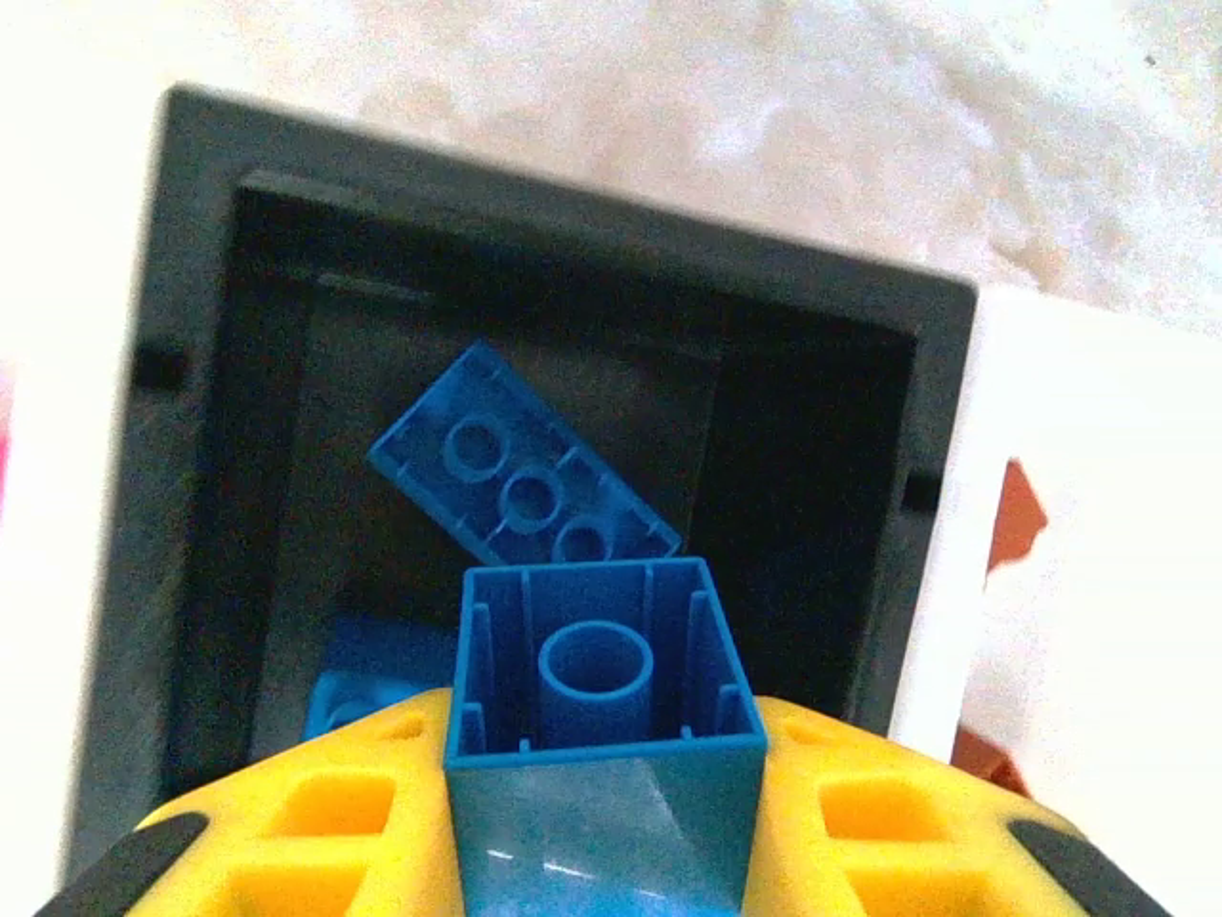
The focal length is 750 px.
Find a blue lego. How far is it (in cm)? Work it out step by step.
Pixel: (482, 453)
Edge pixels: (470, 551), (579, 442)
Size in the image = sqrt((579 - 470)**2 + (551 - 442)**2) = 154 px
Physical size ~ 3.3 cm
Depth = focal length * physical size / size in the image = 750 * 3.3 / 154 = 16.1 cm
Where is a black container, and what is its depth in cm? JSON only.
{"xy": [766, 383], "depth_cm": 16.4}
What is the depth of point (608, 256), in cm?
10.6
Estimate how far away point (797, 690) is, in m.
0.136
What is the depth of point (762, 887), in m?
0.066
